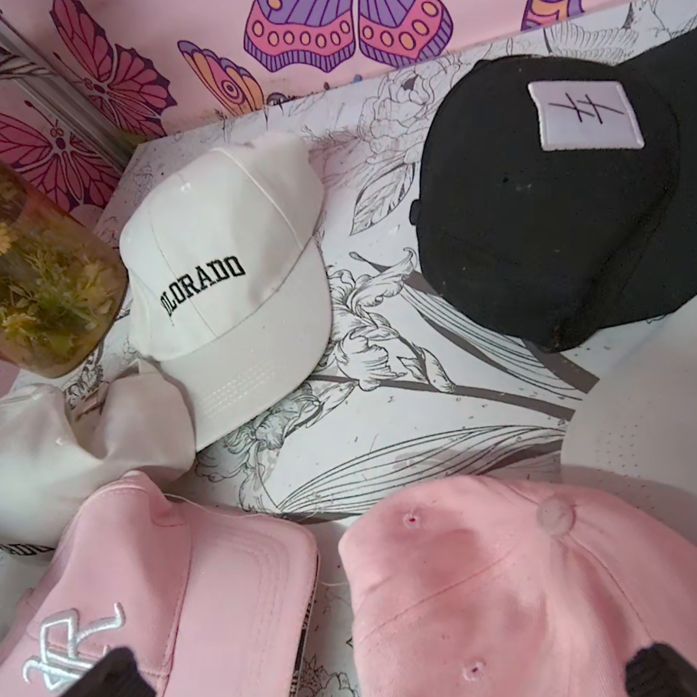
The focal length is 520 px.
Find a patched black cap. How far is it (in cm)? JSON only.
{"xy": [565, 242], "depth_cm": 23.8}
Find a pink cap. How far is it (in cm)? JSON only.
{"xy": [518, 585], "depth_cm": 21.0}
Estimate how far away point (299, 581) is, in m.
0.258
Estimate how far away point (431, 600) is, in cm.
20.8
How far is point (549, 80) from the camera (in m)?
0.272
